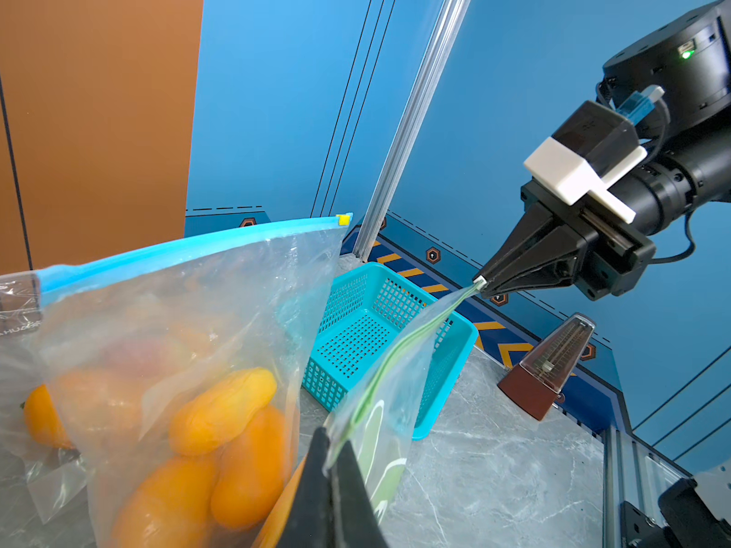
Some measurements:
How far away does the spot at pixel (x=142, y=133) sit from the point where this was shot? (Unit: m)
0.387
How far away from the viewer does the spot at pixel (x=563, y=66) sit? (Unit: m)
0.675
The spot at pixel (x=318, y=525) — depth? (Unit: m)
0.060
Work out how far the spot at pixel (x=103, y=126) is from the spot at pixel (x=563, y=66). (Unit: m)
0.836
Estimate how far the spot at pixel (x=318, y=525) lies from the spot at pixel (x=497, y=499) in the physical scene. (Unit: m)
0.533
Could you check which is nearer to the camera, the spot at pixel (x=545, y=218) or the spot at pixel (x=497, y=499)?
spot at pixel (x=545, y=218)
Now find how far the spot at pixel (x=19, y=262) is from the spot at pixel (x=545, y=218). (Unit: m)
0.598
